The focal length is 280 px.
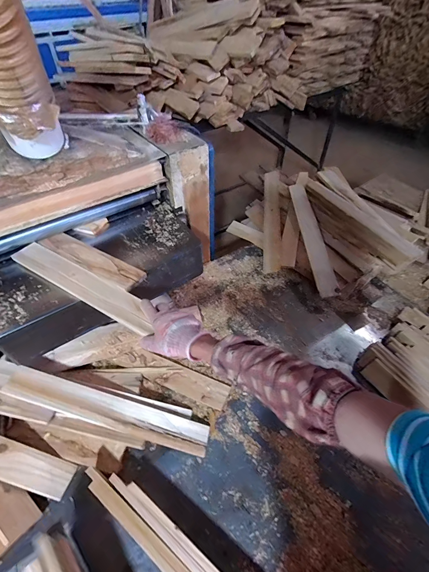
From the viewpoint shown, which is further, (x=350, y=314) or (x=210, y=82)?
(x=210, y=82)

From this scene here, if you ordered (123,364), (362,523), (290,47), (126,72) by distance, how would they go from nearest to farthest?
(362,523), (123,364), (126,72), (290,47)

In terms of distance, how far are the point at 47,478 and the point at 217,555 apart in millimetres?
391

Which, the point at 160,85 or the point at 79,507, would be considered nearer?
the point at 79,507

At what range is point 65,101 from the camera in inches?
49.33

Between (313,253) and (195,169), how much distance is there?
50.4 centimetres

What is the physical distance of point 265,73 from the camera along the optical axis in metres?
1.311

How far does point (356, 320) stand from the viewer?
913 millimetres

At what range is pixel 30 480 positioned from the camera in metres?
0.594

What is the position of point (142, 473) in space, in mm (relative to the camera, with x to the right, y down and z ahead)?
(-164, 429, 638)

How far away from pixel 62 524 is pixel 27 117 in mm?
800

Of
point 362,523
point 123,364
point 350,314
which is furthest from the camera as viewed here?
point 350,314

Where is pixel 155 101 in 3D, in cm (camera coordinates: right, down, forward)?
(-24.4, -76.9, 116.1)

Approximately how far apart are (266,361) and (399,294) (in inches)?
31.54

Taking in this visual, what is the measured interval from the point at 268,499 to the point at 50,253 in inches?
30.55

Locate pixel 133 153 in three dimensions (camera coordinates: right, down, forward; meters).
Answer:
(-0.209, -0.341, 0.718)

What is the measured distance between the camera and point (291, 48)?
1347mm

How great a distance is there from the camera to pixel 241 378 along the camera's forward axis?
17.48 inches

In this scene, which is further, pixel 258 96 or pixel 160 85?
pixel 258 96

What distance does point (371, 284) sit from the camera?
1.005 metres

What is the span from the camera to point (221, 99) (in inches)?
46.23

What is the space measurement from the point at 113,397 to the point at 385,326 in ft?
2.731

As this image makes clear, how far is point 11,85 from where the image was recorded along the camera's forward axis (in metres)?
0.443
